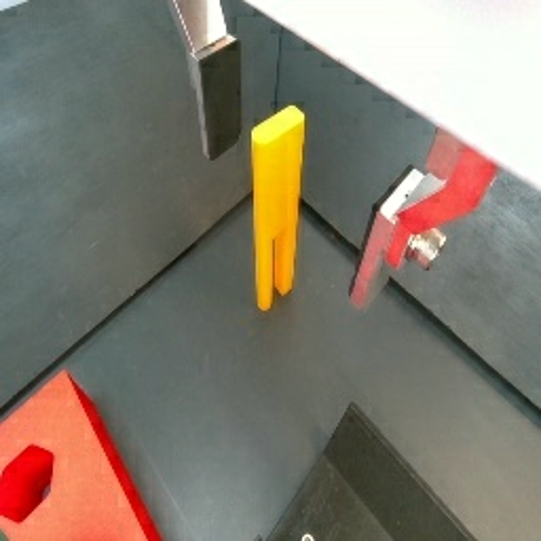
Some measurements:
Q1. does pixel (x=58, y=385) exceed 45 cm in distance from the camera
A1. no

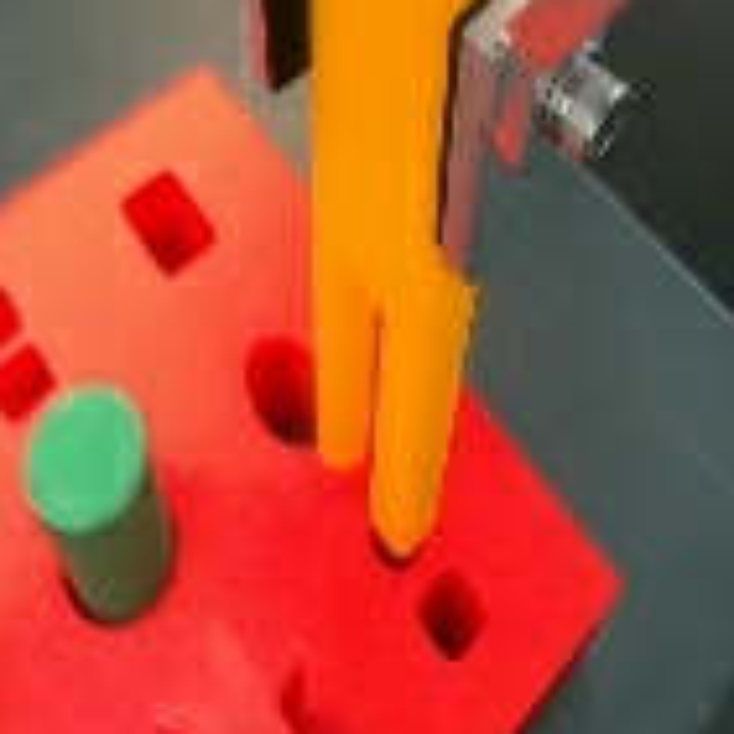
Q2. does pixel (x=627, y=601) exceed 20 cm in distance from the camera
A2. yes

